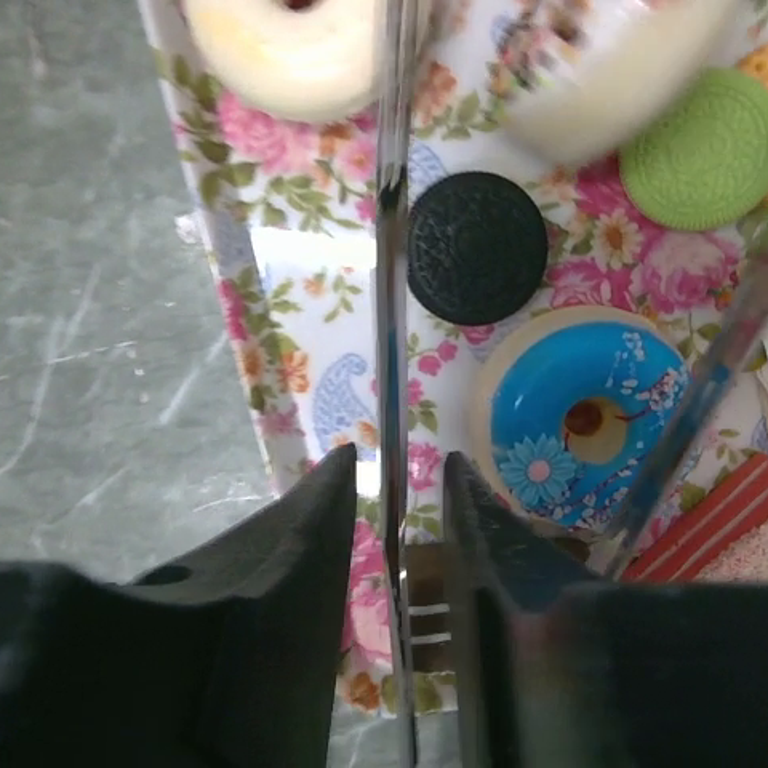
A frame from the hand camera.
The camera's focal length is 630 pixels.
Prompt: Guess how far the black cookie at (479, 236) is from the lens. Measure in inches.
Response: 7.4

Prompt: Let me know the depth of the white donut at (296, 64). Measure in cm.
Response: 16.6

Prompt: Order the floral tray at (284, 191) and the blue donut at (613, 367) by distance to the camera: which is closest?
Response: blue donut

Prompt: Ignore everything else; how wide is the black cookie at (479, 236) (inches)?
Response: 1.6

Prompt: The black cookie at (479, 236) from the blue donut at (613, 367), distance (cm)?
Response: 5.5

